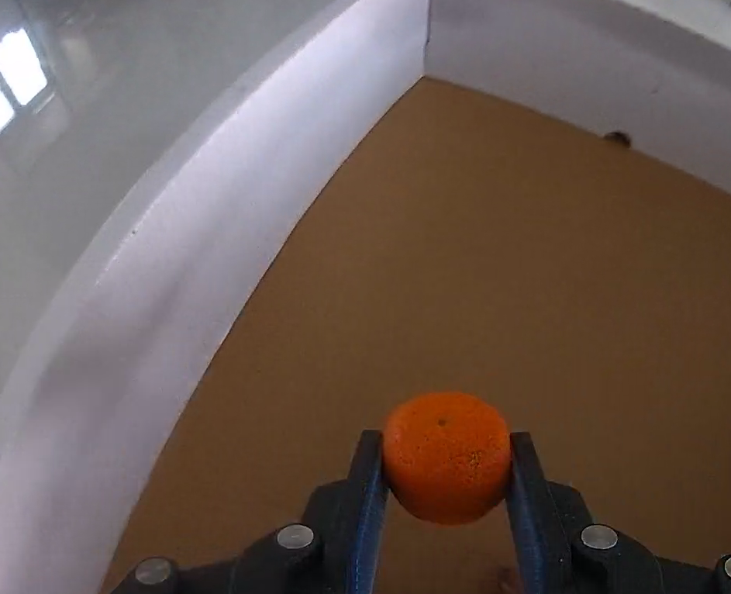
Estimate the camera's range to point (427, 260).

23.1 centimetres

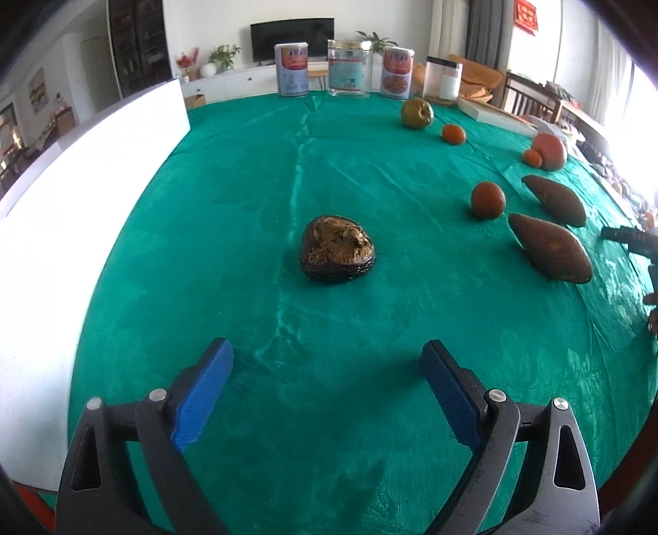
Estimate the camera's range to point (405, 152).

25.0 centimetres

